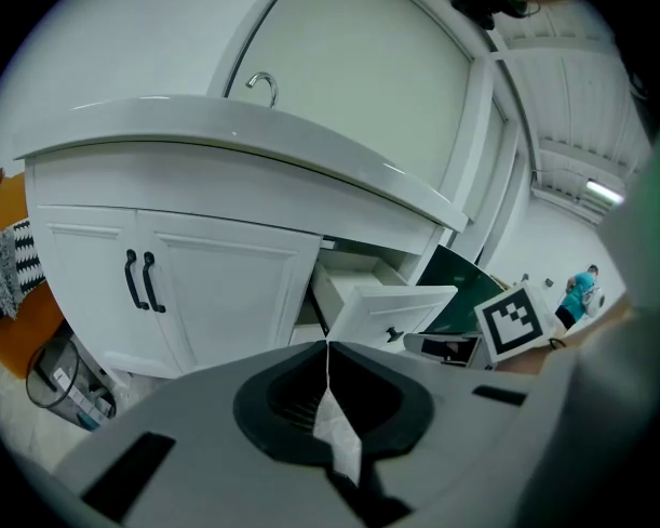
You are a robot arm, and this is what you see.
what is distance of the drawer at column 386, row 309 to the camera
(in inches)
approx. 8.8 in
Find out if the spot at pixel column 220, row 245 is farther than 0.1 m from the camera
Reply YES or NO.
YES
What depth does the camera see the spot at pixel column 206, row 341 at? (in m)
approx. 0.295 m
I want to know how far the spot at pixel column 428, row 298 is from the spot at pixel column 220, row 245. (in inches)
approx. 13.9 in
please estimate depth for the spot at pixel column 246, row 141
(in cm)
approx. 14.0 cm
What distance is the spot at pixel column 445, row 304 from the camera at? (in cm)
approx. 32.7 cm
